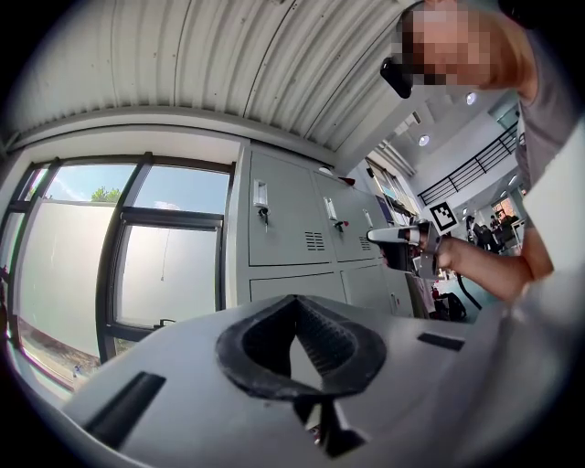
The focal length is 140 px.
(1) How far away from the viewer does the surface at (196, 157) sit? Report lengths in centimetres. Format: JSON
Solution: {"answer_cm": 113.0}
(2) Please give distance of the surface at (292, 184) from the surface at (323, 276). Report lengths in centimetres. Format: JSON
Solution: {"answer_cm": 33.8}
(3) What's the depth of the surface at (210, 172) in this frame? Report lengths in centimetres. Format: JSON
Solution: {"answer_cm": 123.8}
